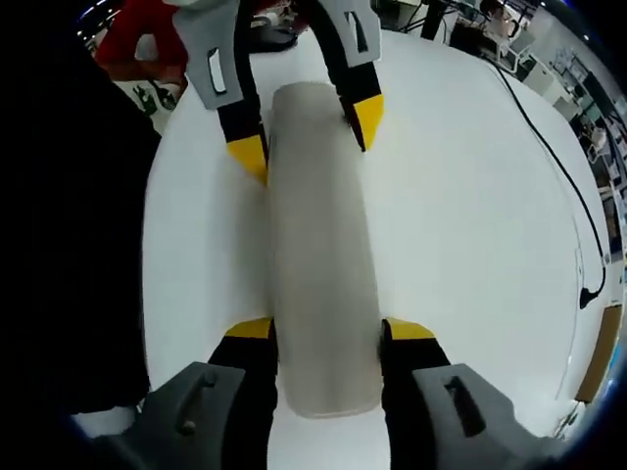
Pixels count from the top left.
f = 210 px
Input: Can you tell me which is farther away, the white counter at pixel x=459, y=196 or the spot at pixel x=471, y=330?
(A) the white counter at pixel x=459, y=196 (B) the spot at pixel x=471, y=330
Output: (A) the white counter at pixel x=459, y=196
Input: Which is more close to camera, the spot at pixel x=476, y=95 or the spot at pixel x=373, y=87?
(A) the spot at pixel x=373, y=87 (B) the spot at pixel x=476, y=95
Output: (A) the spot at pixel x=373, y=87
Input: Kindly provide the distance between the spot at pixel x=476, y=95 and the white counter at pixel x=459, y=196.
(A) 13.4cm (B) 20.8cm (C) 8.6cm (D) 5.6cm
Output: (B) 20.8cm
Input: Please compute the straight-line distance between the spot at pixel x=471, y=330 and the spot at pixel x=373, y=87.
(A) 60.6cm (B) 18.4cm (C) 27.4cm (D) 40.8cm
Output: (B) 18.4cm
